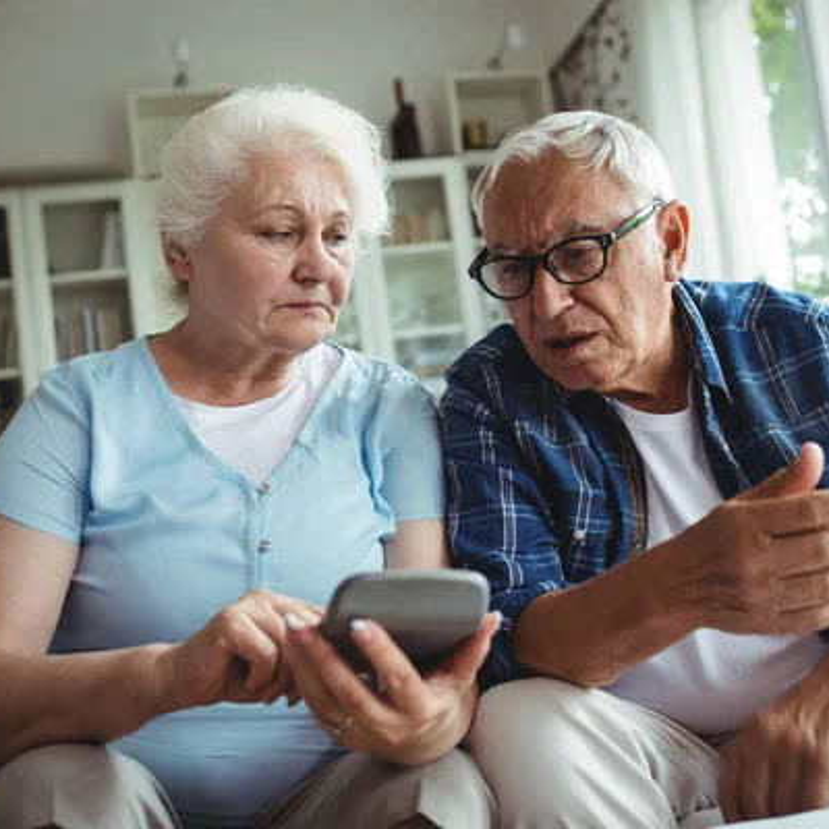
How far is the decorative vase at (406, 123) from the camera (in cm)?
502.5
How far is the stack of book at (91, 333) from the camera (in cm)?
475.4
